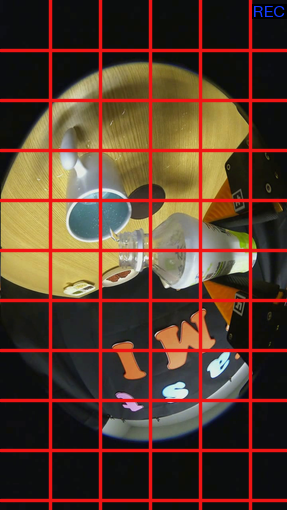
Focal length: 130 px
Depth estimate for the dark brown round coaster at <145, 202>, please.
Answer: 0.266 m
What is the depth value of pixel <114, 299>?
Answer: 0.667 m
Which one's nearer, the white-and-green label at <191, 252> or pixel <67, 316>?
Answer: the white-and-green label at <191, 252>
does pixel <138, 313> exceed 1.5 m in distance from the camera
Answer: no
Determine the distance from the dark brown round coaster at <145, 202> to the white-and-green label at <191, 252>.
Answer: 0.217 m
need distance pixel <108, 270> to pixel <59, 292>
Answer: 0.301 m
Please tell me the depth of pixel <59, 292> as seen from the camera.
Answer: 0.424 m
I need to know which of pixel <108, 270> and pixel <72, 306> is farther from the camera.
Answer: pixel <72, 306>
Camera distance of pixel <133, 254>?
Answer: 0.088 m
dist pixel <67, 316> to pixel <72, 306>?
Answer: 0.106 m
